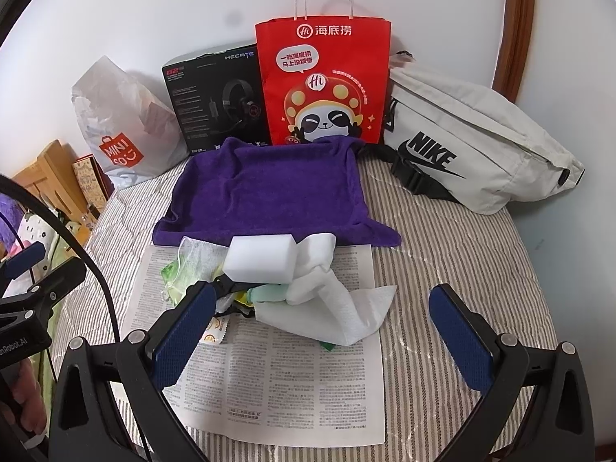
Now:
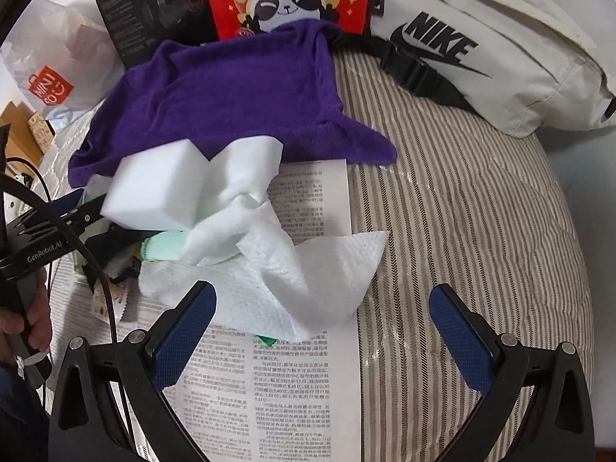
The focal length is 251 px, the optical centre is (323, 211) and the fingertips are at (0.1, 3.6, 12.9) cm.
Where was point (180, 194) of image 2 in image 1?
[289, 265]
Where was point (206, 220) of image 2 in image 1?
[299, 278]
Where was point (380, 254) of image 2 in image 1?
[391, 298]
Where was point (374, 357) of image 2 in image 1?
[390, 355]
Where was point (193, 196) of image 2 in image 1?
[293, 266]
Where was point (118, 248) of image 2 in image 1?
[223, 294]
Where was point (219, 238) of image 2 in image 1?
[308, 288]
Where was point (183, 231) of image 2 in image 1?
[282, 284]
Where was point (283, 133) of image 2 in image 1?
[335, 230]
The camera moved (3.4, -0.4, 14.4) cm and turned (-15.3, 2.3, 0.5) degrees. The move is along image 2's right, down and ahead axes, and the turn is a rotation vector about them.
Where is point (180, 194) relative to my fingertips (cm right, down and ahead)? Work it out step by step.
In image 1: (289, 265)
Lens distortion: too large to triangulate
Estimated depth ≈ 12.7 cm
Right of the camera ≈ -8.1 cm
Down from the camera ≈ -1.0 cm
Offset = (right, down, depth) - fingertips = (-8.1, -1.0, 12.7) - (0.1, 3.6, 12.9) = (-8.2, -4.6, -0.2) cm
Would the fingertips close on that exact spot? no
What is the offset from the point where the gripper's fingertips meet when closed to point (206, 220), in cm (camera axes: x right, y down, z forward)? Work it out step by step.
In image 1: (299, 278)
Lens distortion: too large to triangulate
Estimated depth ≈ 14.1 cm
Right of the camera ≈ -7.1 cm
Down from the camera ≈ 0.5 cm
Offset = (right, down, depth) - fingertips = (-7.1, 0.5, 14.1) - (0.1, 3.6, 12.9) = (-7.2, -3.1, 1.2) cm
Would the fingertips close on that exact spot? no
